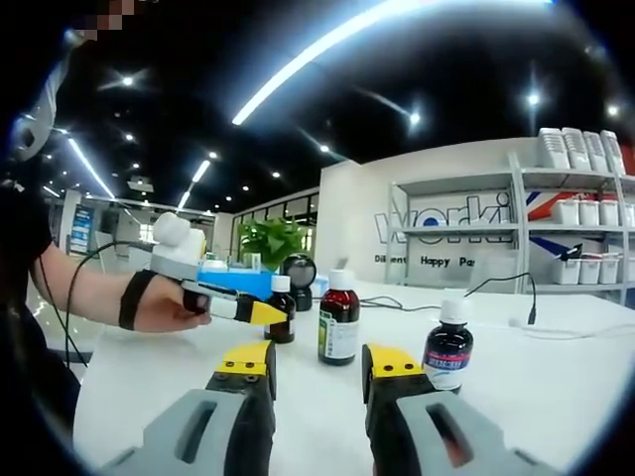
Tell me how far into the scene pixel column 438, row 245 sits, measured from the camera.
2395 mm
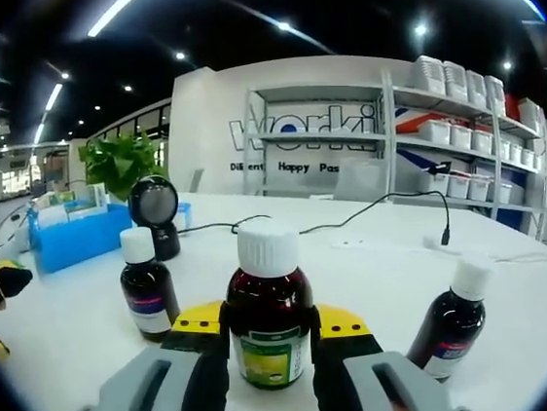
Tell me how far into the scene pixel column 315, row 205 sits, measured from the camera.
772 mm
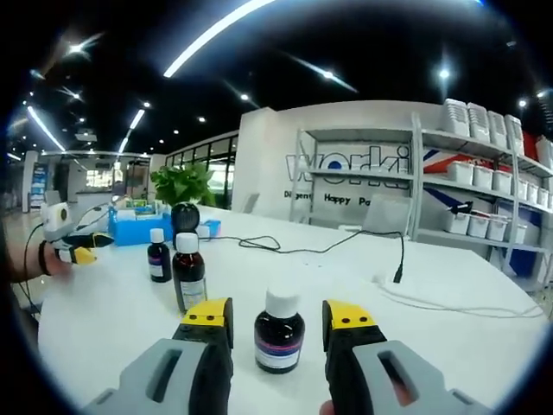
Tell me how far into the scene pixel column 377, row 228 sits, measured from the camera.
1554 mm
